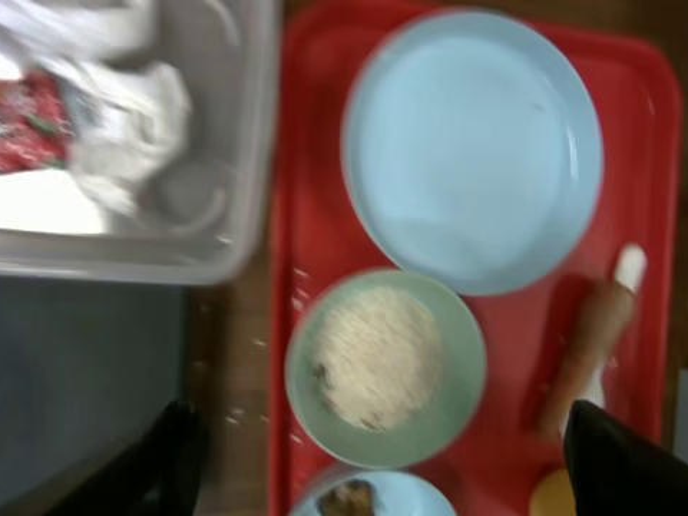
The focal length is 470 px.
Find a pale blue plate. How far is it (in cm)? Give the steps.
Position in the image: (473, 136)
Opposite edges: (351, 99), (595, 202)
Size in pixels = sqrt((595 - 351)^2 + (202 - 99)^2) = 265 px
Actual size ≈ 18.5 cm
Distance from the camera = focal length * actual size / size in pixels = 470 * 18.5 / 265 = 32.8 cm
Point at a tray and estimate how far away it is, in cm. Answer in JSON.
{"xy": [486, 470], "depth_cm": 34.7}
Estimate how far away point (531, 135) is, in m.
0.333
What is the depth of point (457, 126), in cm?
32.1
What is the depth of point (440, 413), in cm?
30.4
